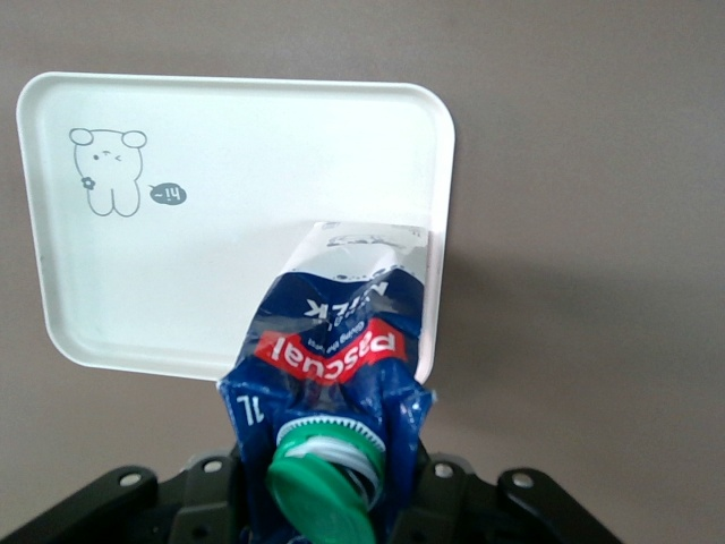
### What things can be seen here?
A white tray with a cartoon drawing, a crumpled blue and white Pascual milk carton with a green cap, and black gripper jaws.

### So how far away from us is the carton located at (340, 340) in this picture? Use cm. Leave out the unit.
14.5

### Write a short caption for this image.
A robot gripper holds a crumpled milk carton over the edge of a white tray.

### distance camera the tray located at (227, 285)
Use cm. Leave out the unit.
33.2

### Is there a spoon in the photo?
No, there isn't.

